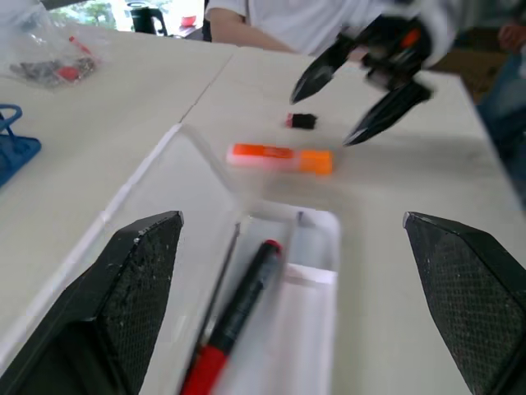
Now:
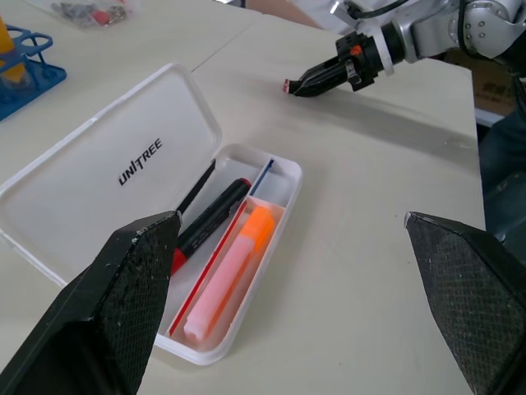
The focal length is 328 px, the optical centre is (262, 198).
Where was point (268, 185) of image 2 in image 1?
[301, 243]
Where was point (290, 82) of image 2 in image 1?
[293, 116]
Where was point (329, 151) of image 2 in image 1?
[353, 189]
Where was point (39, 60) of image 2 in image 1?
[6, 133]
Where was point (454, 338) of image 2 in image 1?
on the gripper
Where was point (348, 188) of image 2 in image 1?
[389, 230]
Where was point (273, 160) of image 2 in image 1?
[301, 213]
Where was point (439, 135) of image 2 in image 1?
[456, 151]
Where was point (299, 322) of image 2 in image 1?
out of view
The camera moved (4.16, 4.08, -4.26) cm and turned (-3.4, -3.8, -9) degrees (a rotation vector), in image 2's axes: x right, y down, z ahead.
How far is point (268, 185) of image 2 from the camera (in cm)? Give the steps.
In image 1: (301, 243)
Lens distortion: small
Without the rotation = (301, 243) rotated by (3.4, 3.8, 9) degrees = (317, 231)
Shift in x = 317 - 268 = 49 px
Pixels from centre = 317 - 262 = 55 px
Depth = (focal length * move right - pixels from centre * move ahead) / shift = (328 * 4.16 - 55 * (-4.26)) / 49 = (1364.48 - (-234.3)) / 49 = 1598.78 / 49 = 32.6 cm
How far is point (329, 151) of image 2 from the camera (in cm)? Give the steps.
In image 1: (353, 189)
Lens distortion: small
Without the rotation = (353, 189) rotated by (3.4, 3.8, 9) degrees = (379, 186)
Shift in x = 379 - 329 = 50 px
Pixels from centre = 379 - 262 = 117 px
Depth = (focal length * move right - pixels from centre * move ahead) / shift = (328 * 4.16 - 117 * (-4.26)) / 50 = (1364.48 - (-498.42)) / 50 = 1862.9 / 50 = 37.3 cm
